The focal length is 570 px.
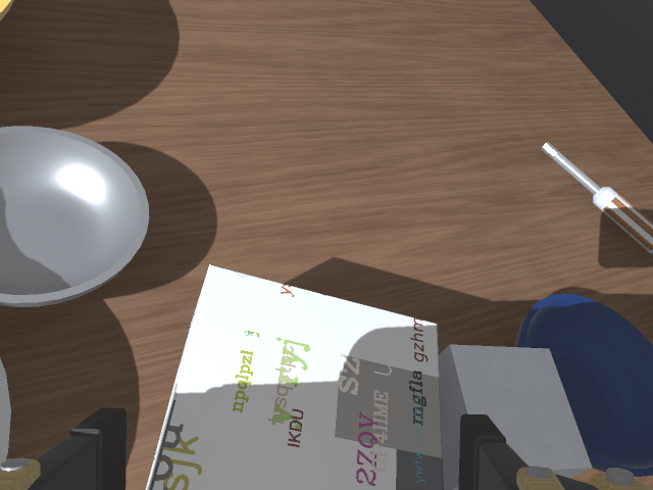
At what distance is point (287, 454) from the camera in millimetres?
159

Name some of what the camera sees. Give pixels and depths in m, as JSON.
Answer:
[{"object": "box", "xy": [300, 394], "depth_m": 0.171}, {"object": "screwdriver", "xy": [615, 207], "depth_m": 0.356}, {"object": "bowl", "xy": [26, 215], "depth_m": 0.228}, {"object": "block", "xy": [511, 403], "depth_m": 0.201}]

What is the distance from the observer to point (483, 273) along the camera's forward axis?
29.9cm

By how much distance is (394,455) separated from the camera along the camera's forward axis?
6.67 inches

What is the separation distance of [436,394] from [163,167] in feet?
0.54

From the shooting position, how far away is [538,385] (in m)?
0.21

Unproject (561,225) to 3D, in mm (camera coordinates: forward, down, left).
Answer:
(346, -12, -143)

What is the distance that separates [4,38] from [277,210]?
0.514ft

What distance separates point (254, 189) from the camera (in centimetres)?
28.1

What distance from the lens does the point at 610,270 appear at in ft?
1.10

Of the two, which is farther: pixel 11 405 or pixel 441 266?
pixel 441 266

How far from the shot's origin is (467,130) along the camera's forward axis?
1.217ft

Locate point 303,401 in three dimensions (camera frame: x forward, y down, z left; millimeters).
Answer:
(170, 46, 7)

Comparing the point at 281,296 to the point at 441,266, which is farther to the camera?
the point at 441,266

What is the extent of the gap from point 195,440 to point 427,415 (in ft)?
0.23

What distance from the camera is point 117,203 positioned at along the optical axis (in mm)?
235

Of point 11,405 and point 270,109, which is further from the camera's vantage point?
point 270,109

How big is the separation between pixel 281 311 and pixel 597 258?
0.23m
